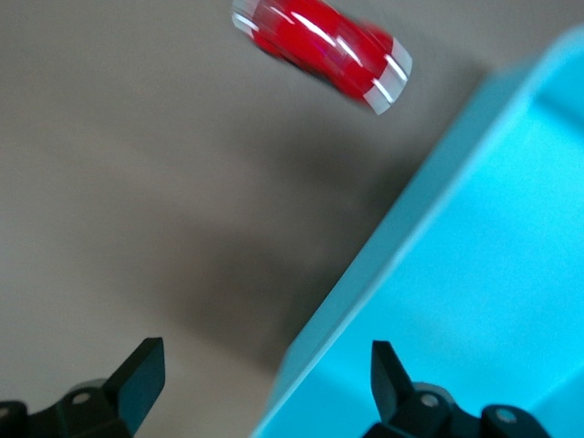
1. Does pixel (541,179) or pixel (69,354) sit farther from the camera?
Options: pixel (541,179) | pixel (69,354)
pixel (69,354)
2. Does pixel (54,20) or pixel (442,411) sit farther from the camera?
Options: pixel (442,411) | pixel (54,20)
pixel (54,20)
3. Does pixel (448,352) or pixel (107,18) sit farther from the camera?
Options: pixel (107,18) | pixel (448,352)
pixel (448,352)
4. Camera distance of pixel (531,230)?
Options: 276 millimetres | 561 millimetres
276 millimetres
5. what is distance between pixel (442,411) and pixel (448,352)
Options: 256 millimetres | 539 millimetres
256 millimetres
